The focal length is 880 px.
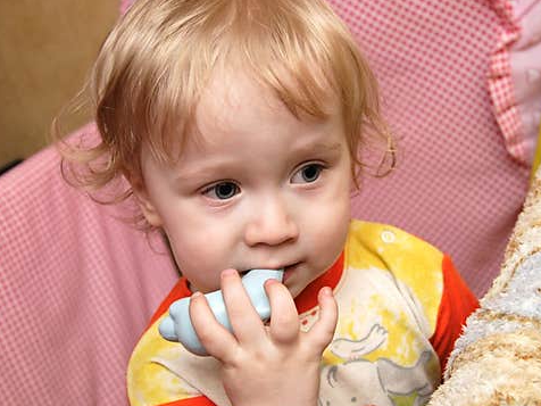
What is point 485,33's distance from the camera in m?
1.12

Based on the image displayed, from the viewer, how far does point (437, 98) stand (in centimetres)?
116

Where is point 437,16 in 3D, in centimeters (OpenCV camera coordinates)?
(22, -24, 114)

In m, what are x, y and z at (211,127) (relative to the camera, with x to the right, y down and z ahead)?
(-0.04, -0.05, 0.63)

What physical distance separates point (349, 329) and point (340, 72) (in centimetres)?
24

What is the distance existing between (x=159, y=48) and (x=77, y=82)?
109cm

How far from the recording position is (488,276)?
3.96 feet

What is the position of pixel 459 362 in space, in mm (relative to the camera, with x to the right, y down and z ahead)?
(115, 97, 528)

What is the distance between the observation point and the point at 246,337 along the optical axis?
571 millimetres

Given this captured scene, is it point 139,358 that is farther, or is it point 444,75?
point 444,75

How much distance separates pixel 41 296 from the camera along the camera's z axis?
106 cm

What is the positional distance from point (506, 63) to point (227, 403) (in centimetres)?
60

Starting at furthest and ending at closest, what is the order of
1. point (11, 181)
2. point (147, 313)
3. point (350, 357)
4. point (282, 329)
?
point (147, 313) > point (11, 181) > point (350, 357) > point (282, 329)

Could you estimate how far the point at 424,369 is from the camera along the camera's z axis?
2.61 ft

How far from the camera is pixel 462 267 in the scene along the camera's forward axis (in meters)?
1.21

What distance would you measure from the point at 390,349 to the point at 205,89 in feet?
1.00

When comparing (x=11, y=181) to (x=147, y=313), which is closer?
(x=11, y=181)

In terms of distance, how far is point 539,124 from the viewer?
111 cm

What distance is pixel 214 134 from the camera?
24.9 inches

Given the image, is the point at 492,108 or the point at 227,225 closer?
the point at 227,225

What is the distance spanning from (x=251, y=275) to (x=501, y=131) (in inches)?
23.9

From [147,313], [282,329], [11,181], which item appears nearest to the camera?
[282,329]

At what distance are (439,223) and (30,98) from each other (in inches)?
37.9
